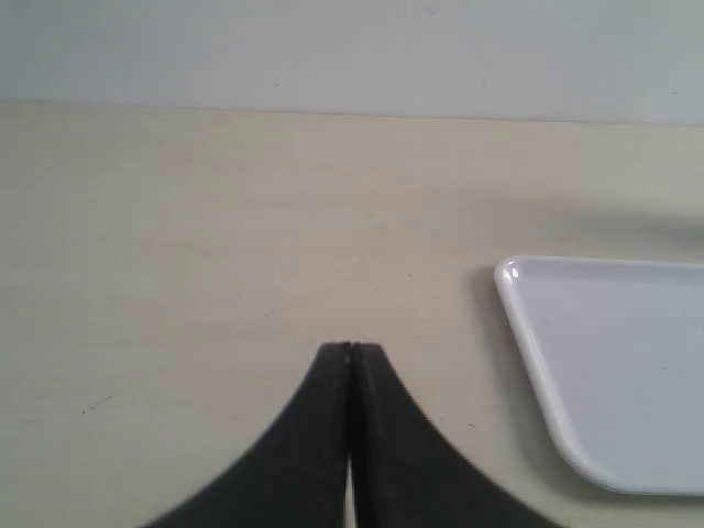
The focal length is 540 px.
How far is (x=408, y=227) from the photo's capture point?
18.86 inches

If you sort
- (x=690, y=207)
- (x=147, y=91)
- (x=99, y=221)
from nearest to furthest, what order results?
(x=99, y=221) < (x=690, y=207) < (x=147, y=91)

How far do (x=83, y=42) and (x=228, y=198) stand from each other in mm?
276

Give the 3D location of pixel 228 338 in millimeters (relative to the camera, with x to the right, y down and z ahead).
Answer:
(-80, 65, 357)

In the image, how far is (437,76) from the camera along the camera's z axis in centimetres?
65.1

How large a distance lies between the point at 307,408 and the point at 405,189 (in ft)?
1.494

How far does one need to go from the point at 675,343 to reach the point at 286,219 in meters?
0.311

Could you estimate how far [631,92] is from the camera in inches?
26.79

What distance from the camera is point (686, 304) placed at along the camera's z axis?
1.362 ft

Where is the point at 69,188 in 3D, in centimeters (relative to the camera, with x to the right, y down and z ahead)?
(-25.1, -4.6, 49.1)

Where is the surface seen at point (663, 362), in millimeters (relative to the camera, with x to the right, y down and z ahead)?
(208, 81, 362)

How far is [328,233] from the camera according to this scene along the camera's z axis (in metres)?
0.461

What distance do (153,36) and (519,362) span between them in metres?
0.509

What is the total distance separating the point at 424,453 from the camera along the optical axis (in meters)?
0.075

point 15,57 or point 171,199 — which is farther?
point 15,57

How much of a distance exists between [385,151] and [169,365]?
0.348 m

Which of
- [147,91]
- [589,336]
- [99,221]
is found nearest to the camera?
[589,336]

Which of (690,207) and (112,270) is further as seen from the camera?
(690,207)

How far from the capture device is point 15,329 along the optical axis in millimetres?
351

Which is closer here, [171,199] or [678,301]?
[678,301]

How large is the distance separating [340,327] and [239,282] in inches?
3.41

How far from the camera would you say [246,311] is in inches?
14.89

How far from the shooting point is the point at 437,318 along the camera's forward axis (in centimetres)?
38.5
